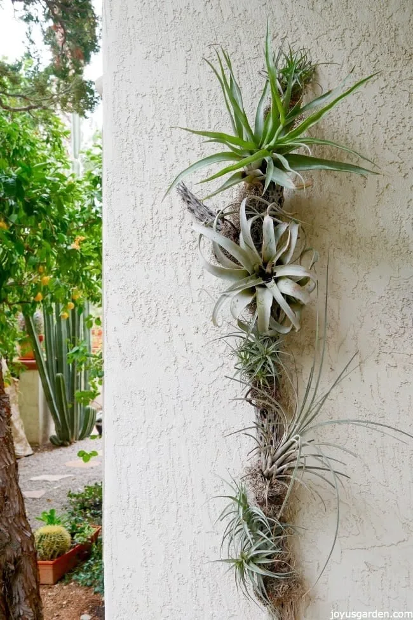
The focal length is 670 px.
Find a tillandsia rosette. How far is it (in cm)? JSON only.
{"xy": [271, 126], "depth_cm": 118.9}
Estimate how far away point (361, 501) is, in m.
1.242
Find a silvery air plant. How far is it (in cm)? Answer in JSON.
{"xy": [261, 270], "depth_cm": 120.4}
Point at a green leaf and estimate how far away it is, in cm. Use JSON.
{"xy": [324, 110], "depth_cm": 115.2}
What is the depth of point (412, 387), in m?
1.247
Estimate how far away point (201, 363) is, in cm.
128.9
